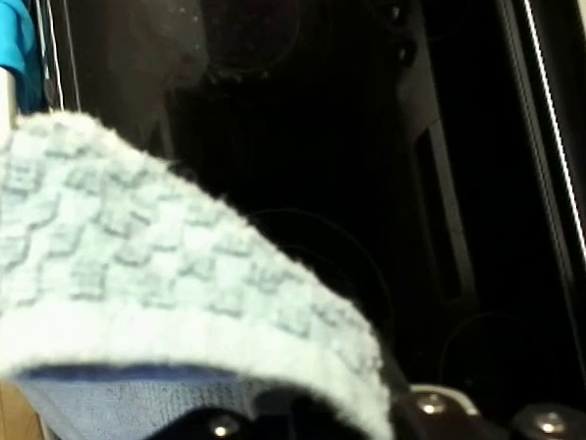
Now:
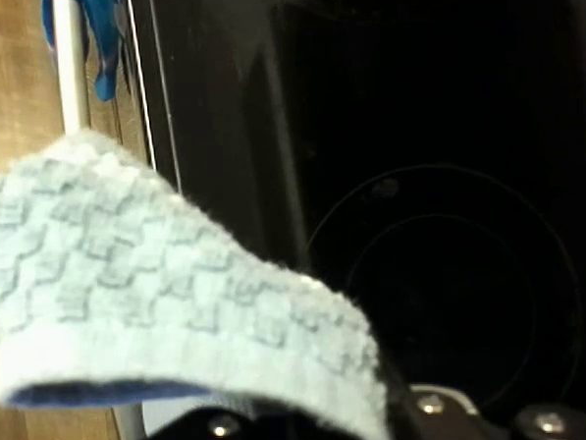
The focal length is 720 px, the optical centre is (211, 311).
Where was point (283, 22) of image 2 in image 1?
[175, 102]
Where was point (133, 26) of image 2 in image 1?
[61, 97]
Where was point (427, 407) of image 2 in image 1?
on the gripper
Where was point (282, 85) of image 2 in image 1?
[175, 149]
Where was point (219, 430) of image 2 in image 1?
on the gripper
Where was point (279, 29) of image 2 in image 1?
[173, 107]
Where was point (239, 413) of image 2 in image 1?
on the gripper
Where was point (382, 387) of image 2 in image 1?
on the gripper
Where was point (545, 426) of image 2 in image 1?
on the gripper
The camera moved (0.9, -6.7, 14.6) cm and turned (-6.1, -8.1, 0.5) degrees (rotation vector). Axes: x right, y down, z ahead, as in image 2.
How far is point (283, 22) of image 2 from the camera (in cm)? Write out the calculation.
Match in image 1: (175, 102)
Lens distortion: small
With the camera's turn undone = (175, 102) rotated by (6.1, 8.1, -0.5) degrees = (275, 15)
Shift in x = 275 - 283 = -8 px, too small to triangulate
Estimated depth ≈ 59.1 cm
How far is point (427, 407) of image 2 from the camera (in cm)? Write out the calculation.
Match in image 1: it moves with the camera, so can't triangulate
Estimated depth ≈ 12.9 cm
